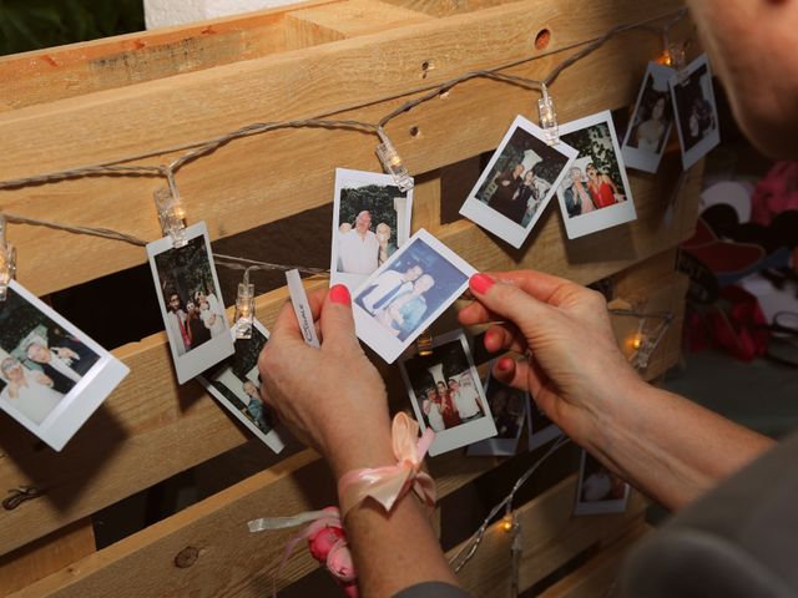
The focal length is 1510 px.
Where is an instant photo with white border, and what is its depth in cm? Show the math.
Location: (208, 346)
Endpoints: (186, 228), (201, 373)
Span in the image = sqrt((201 - 186)^2 + (373 - 228)^2) = 146 px
True span: about 7.9 cm
Depth = focal length * true span / span in the image = 1510 * 7.9 / 146 = 81.7 cm
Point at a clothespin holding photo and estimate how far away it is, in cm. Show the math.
Location: (245, 308)
Endpoints: (242, 338), (247, 268)
Span in the image = sqrt((247 - 242)^2 + (338 - 268)^2) = 70 px
True span: about 3.9 cm
Depth = focal length * true span / span in the image = 1510 * 3.9 / 70 = 84.1 cm
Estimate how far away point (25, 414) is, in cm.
75.4
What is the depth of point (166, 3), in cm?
108.5
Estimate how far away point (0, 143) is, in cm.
72.8
